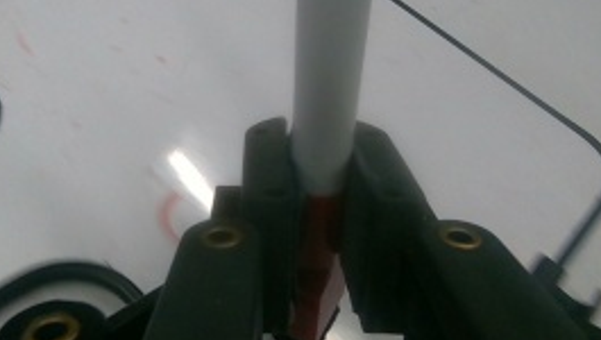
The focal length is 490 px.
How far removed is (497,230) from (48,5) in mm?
162

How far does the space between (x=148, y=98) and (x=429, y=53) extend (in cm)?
11.1

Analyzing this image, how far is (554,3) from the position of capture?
0.254m

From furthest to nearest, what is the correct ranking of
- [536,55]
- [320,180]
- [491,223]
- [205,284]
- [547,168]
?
[536,55], [547,168], [491,223], [320,180], [205,284]

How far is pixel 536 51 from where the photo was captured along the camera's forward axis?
0.727 feet

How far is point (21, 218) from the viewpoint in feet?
0.375

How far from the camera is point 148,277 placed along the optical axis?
114 mm

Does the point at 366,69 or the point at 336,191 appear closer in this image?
the point at 336,191

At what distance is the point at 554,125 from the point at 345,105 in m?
0.136

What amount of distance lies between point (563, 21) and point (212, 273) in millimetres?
245

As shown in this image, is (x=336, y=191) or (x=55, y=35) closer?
(x=336, y=191)

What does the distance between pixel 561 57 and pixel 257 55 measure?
142mm

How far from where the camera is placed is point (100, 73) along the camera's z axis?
5.81 inches

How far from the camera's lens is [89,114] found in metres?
0.137

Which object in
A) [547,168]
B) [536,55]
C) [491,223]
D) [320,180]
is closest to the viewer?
[320,180]

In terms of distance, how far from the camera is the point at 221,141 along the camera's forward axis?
0.143m

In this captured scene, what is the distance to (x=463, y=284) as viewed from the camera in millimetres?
62

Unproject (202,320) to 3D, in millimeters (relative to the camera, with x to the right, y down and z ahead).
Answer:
(-11, 17, 55)

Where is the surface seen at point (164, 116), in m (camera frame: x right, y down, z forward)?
(-0.040, -0.016, 0.144)

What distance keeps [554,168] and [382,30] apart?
0.266 ft

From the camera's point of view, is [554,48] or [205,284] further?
[554,48]

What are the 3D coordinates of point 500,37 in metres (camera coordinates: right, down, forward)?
(0.088, -0.059, 0.222)

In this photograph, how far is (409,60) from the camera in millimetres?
190
